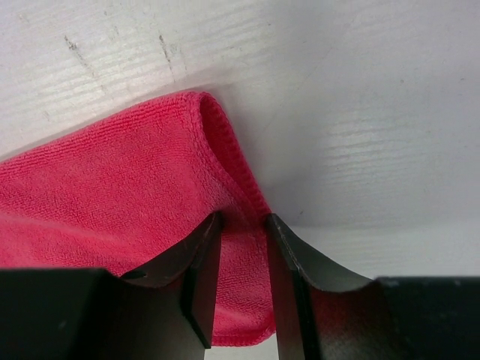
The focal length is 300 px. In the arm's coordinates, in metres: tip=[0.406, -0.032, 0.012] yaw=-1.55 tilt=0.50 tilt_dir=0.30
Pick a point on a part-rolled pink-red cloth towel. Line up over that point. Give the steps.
Part-rolled pink-red cloth towel: at (107, 195)
Where the gripper would land: (243, 220)
Error right in the image ≈ -0.070 m
Error up in the image ≈ 0.010 m
Image right, in the arm's axes = (cos(yaw), sin(yaw)) = (cos(-1.55), sin(-1.55)) = (0.021, -1.000)
Image up, in the arm's axes = (-sin(yaw), cos(yaw)) = (1.000, 0.021)
Move = error right * image right + error up * image up = -0.070 * (0.021, -1.000) + 0.010 * (1.000, 0.021) = (0.009, 0.070) m
New position = tip + move = (0.406, -0.032) + (0.009, 0.070) = (0.415, 0.038) m
Length of the move = sqrt(0.009^2 + 0.070^2) = 0.071 m
Lined up to begin with (within 0.02 m)? 0.071 >= 0.02, so no
